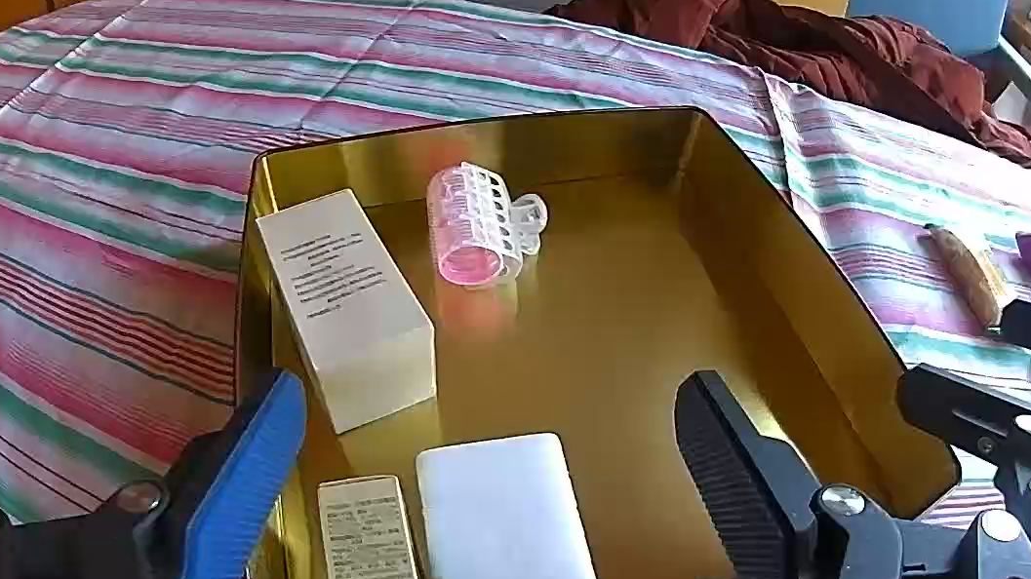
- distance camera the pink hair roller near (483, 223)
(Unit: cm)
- The pink hair roller near (483, 223) sits about 31.1 cm away.
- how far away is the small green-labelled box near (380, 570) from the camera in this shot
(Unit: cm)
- Roughly 17.5 cm.
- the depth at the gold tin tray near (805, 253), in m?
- I'd estimate 0.286 m.
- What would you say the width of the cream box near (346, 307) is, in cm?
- About 5.1 cm across.
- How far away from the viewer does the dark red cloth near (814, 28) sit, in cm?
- 61.2 cm, roughly.
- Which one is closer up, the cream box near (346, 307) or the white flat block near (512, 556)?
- The white flat block, it seems.
